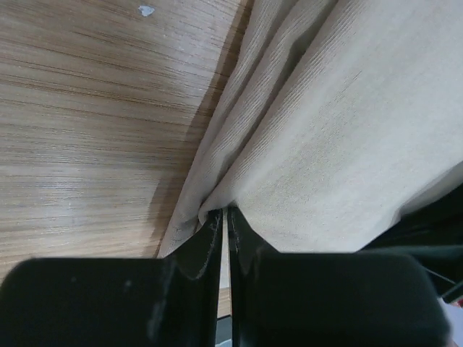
### In which lateral direction, left or right, does the cloth at <336, 122> sit relative to the gripper?
right

### How far does the hand need to go straight ahead to be even with the cloth at <336, 122>? Measure in inches.
0.7 in

